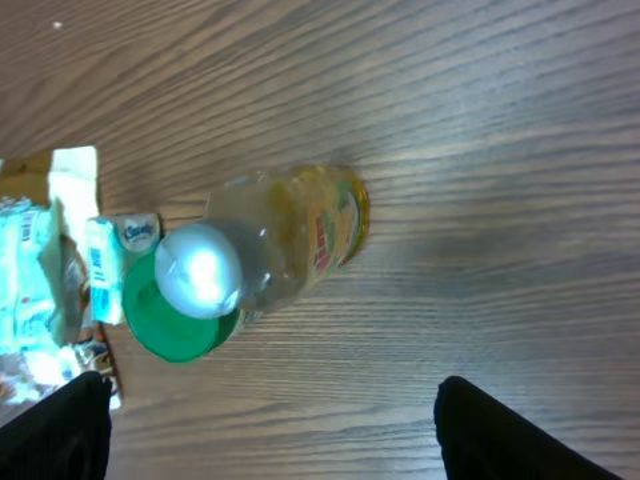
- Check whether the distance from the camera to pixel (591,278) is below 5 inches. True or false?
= False
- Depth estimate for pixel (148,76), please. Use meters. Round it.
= 0.31
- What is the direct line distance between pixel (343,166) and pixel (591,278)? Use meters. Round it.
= 0.15
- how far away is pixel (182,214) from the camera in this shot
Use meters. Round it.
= 0.32
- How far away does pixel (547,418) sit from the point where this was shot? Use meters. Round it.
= 0.26
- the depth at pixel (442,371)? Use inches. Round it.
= 11
